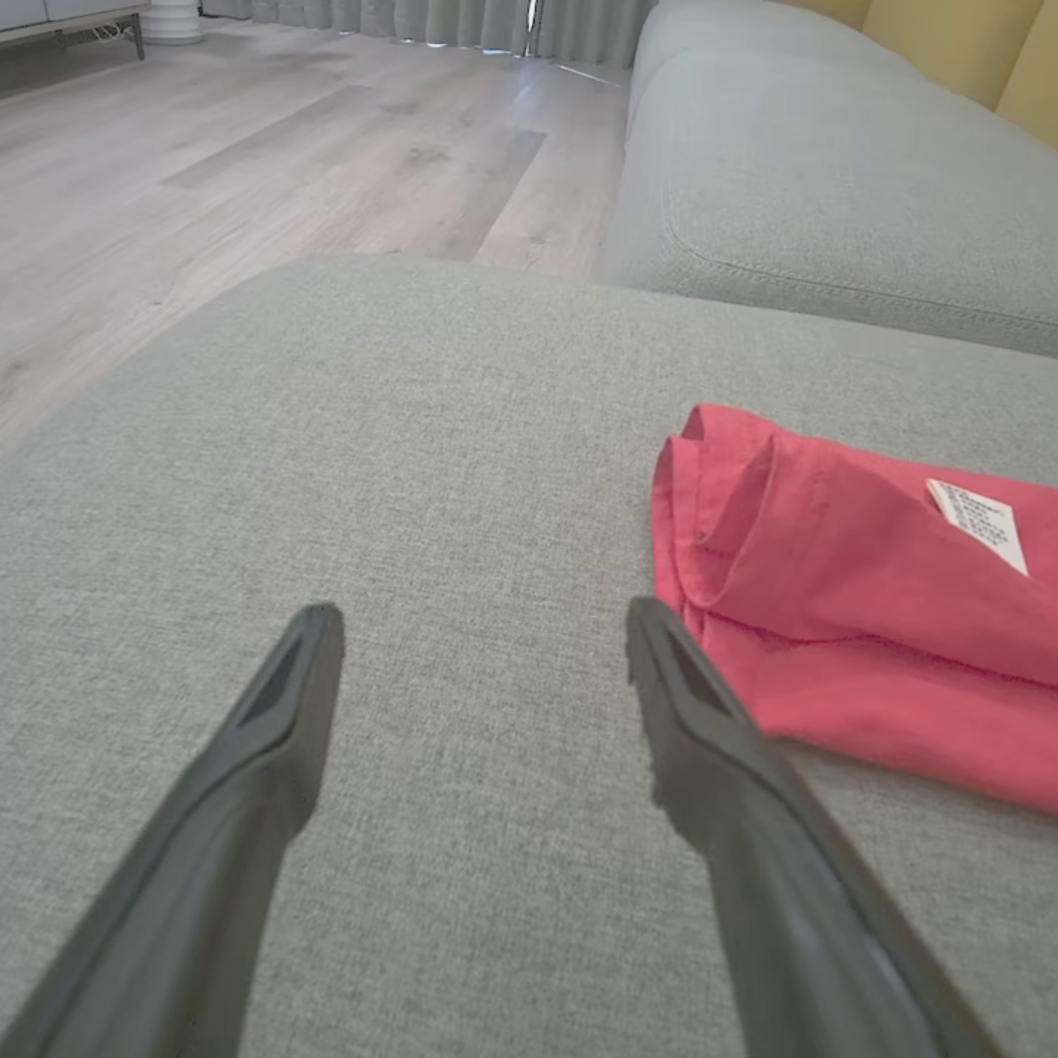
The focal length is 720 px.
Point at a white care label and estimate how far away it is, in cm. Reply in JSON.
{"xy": [992, 519], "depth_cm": 19.9}
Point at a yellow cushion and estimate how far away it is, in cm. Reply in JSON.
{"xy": [927, 38], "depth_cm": 158.3}
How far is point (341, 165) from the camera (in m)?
1.72
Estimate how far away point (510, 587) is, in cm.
20.4
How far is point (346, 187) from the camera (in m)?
1.60
